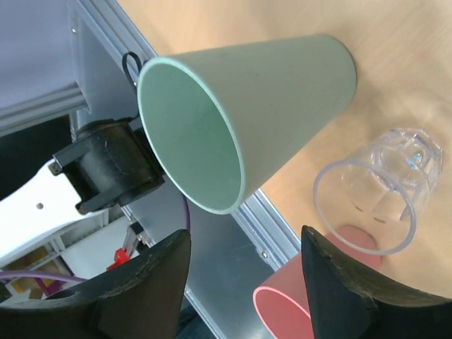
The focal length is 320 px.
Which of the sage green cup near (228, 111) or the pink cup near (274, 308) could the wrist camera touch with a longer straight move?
the pink cup
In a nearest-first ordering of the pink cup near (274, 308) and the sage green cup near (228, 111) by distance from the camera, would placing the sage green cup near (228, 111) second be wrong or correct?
wrong
